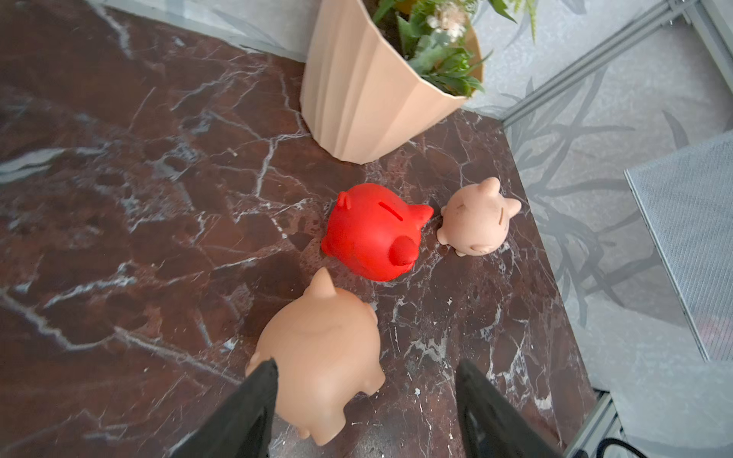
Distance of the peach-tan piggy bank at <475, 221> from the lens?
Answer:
40.0 centimetres
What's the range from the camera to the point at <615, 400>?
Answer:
63.6 centimetres
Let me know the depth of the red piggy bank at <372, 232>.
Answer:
27.3 centimetres
